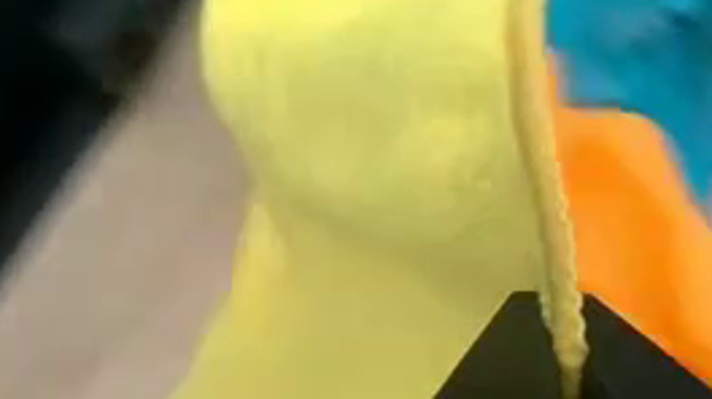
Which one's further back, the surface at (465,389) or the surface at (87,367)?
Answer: The farther one is the surface at (87,367).
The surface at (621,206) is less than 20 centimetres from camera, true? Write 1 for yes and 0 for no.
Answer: 0
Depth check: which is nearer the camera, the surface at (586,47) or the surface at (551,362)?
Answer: Going with the surface at (551,362).
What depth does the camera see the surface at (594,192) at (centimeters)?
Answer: Looks like 40.5 centimetres.
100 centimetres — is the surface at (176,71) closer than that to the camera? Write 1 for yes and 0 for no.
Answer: 1
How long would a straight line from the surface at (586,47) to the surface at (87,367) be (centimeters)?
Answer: Somewhere around 27.5 centimetres.
